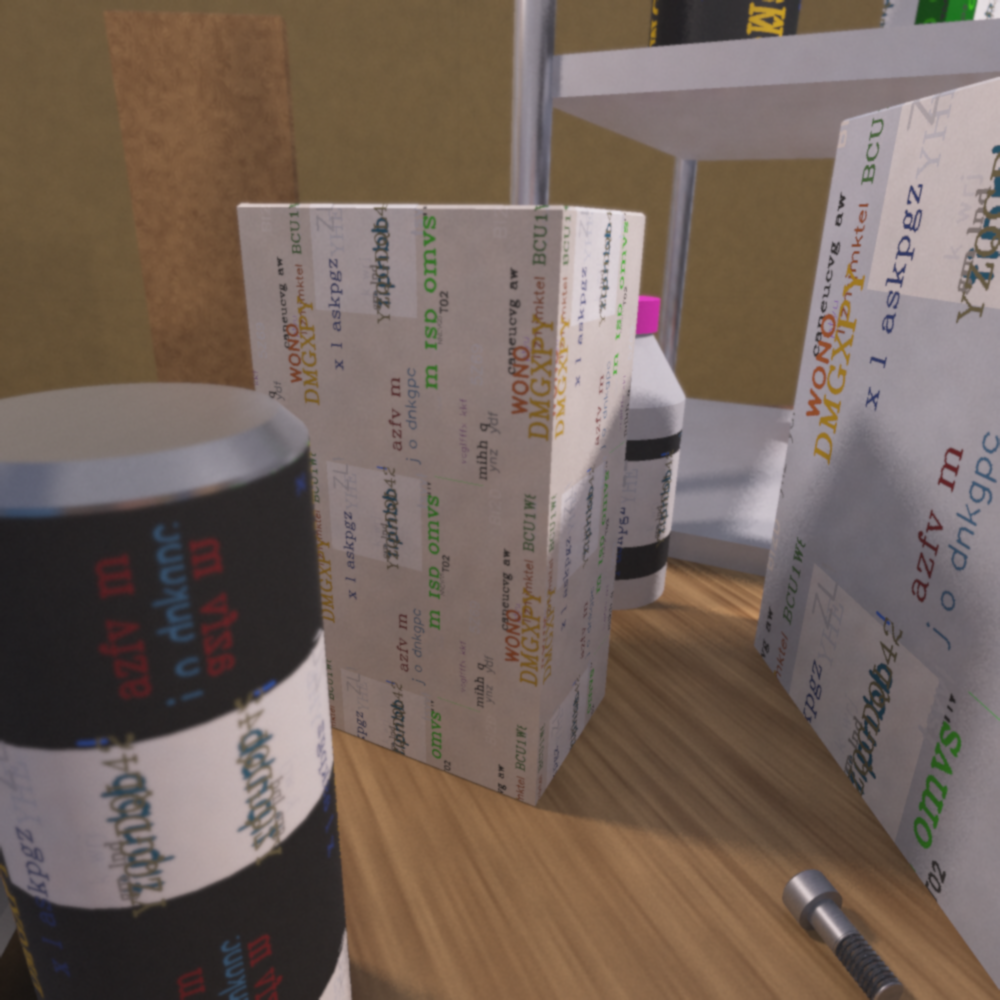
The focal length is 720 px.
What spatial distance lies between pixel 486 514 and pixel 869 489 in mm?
117

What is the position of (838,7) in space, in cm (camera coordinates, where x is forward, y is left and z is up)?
(326.7, -153.8, 223.8)

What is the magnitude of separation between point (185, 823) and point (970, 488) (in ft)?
0.58

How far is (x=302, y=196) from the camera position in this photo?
3.05 metres

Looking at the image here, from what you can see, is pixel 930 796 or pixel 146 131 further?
pixel 146 131

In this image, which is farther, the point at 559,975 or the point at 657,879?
the point at 657,879

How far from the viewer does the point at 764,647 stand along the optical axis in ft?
0.94

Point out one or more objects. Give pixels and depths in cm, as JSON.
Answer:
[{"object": "box", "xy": [456, 461], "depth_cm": 18.7}]

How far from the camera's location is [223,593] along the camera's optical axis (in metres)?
0.09

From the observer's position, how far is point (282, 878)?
114mm

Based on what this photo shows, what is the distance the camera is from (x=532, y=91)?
1.076 ft

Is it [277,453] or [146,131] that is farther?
[146,131]

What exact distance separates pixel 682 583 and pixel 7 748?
30.0 cm

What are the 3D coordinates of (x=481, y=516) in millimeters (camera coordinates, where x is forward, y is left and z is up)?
(189, 5, -4)

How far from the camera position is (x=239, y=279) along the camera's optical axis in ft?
4.34

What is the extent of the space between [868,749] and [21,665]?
0.22 meters

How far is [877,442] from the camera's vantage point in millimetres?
210

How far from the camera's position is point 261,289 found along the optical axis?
7.86 inches
